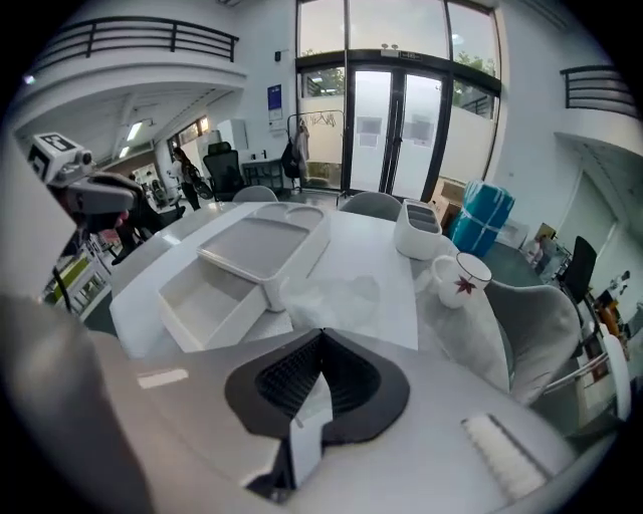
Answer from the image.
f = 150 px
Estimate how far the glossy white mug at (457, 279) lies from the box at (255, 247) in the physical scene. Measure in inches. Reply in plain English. The Euclidean distance from the box at (255, 247) to the glossy white mug at (457, 279) measures 14.0 in.
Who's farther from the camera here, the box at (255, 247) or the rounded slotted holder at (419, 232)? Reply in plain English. When the box at (255, 247) and the rounded slotted holder at (419, 232) are compared by camera distance, the farther is the rounded slotted holder.
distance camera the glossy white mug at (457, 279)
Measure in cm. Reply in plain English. From where the picture was taken, the glossy white mug at (457, 279) is about 21.2 cm away.
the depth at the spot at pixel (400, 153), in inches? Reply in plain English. From the lens, the spot at pixel (400, 153) is about 80.7 in away.
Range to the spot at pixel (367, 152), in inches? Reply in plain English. The distance from the camera to the spot at pixel (367, 152) is 88.2 in.
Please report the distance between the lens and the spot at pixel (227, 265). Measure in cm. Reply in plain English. The camera sees the spot at pixel (227, 265) at a depth of 21.3 cm.
